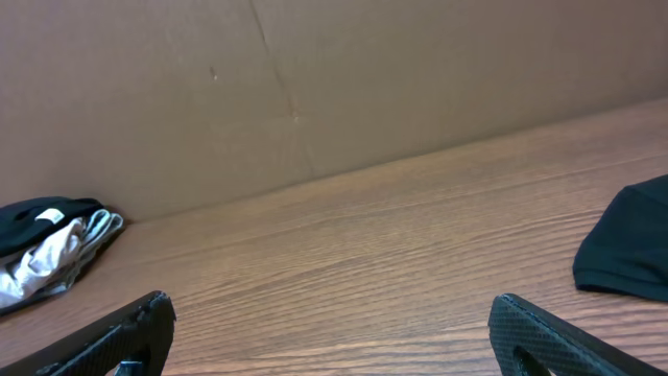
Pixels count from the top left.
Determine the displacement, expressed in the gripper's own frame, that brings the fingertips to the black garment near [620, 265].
24.5 cm right, 10.8 cm down, 16.1 cm forward

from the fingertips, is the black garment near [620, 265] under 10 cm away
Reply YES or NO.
NO

